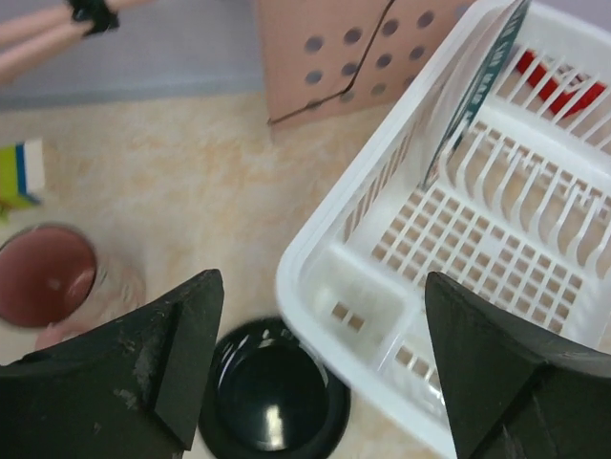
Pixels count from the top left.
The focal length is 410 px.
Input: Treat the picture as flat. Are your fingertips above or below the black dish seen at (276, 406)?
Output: Above
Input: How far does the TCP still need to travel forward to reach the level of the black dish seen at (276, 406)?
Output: 4.6 centimetres
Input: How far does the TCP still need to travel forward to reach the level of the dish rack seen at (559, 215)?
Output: 24.5 centimetres
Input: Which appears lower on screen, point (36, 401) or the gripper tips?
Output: Point (36, 401)
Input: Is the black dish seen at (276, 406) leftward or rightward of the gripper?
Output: Left
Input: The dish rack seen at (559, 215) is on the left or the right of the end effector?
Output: Right
